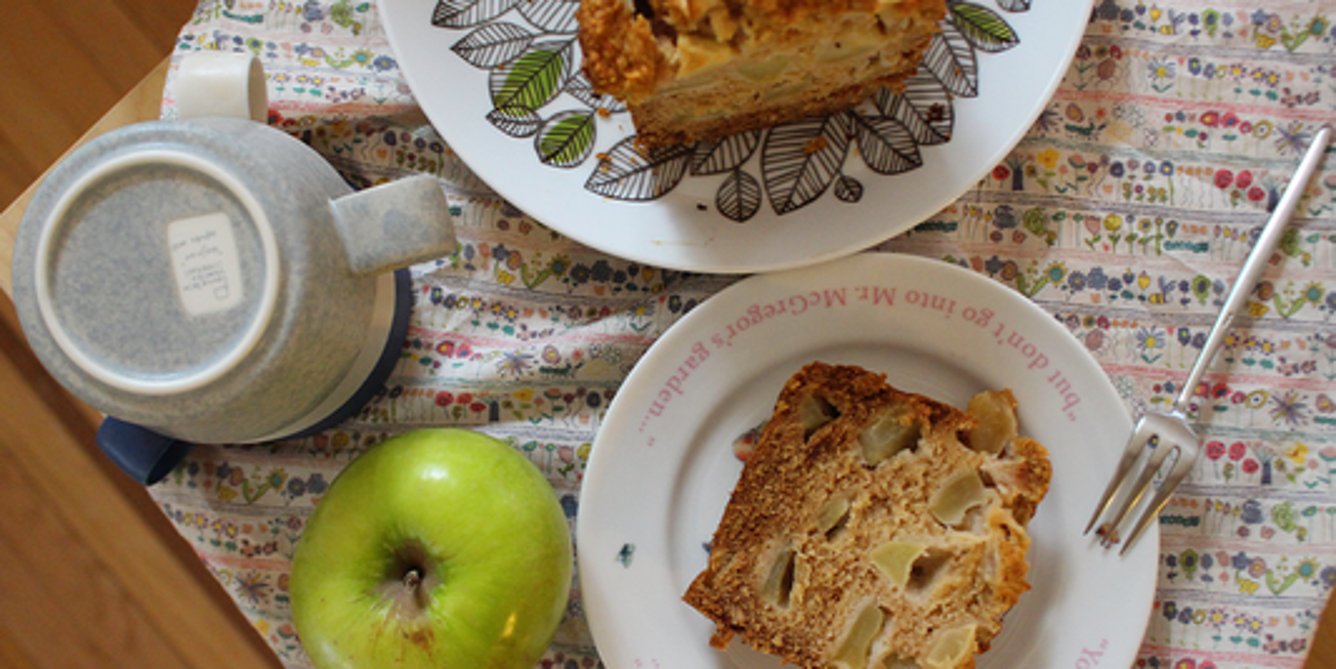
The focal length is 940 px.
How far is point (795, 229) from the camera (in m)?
0.261
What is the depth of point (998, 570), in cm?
25.0
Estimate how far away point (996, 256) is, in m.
0.288
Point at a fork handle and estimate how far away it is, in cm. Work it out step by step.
Pixel: (1254, 264)
Edge pixels: (1176, 409), (1329, 129)
Span in pixels = √((1329 − 1176)² + (409 − 129)²) = 319 px
Actual span ≈ 9.4 cm
Depth = focal length × actual span / span in pixels = 940 × 9.4 / 319 = 27.7 cm
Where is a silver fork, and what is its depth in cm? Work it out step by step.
Pixel: (1176, 414)
Edge pixels: (1106, 544), (1327, 129)
Span in pixels = √((1327 − 1106)² + (544 − 129)²) = 470 px
Actual span ≈ 13.2 cm
Depth = focal length × actual span / span in pixels = 940 × 13.2 / 470 = 26.4 cm
